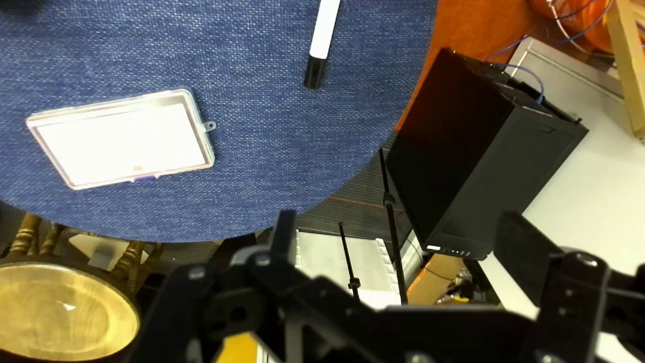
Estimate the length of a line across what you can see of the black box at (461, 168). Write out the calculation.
Physical size ≈ 50.1 cm
Endpoints: (417, 235), (519, 82)
Size in pixels = √((519 - 417)² + (235 - 82)²) = 184 px
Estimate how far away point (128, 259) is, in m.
0.995
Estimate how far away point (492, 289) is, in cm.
105.2
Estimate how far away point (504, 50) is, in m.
1.158
